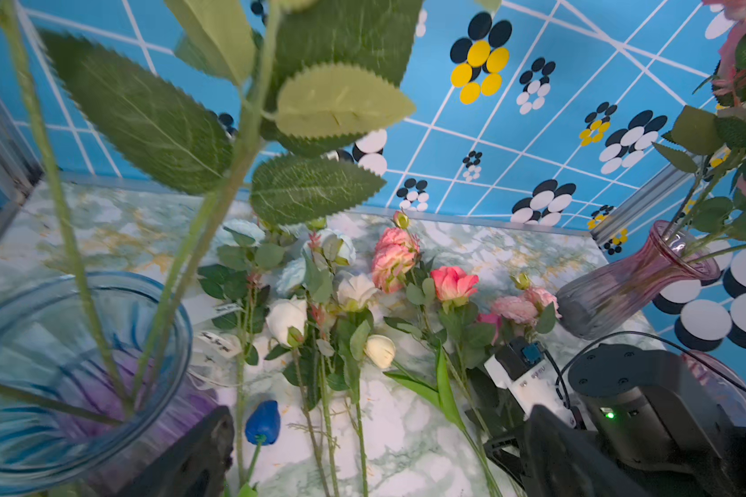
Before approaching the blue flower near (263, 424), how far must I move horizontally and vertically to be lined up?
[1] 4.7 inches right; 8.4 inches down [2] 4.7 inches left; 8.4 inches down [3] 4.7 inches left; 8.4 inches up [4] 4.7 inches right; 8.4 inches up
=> 2
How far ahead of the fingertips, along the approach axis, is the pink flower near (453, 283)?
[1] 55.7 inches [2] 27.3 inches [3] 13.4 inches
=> 3
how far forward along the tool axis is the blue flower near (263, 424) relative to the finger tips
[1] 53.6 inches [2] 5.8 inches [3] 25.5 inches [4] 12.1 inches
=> 2
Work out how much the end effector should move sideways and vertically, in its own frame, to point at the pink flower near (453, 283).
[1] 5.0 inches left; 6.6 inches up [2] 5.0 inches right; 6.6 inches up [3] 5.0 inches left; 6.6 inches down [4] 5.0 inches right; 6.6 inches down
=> 4
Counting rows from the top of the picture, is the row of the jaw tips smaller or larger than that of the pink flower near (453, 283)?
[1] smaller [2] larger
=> 2
